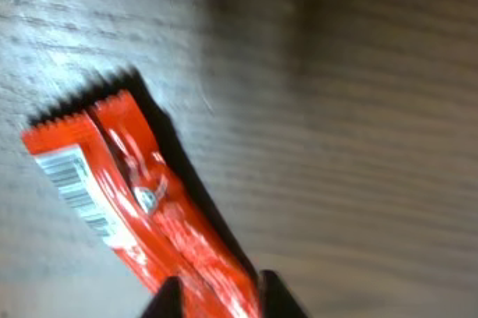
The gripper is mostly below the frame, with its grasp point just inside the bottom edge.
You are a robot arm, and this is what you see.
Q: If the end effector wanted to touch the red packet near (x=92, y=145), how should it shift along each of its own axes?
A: left: 1.2 in, up: 0.9 in, forward: 1.3 in
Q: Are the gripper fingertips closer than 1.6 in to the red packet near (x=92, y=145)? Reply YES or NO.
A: NO
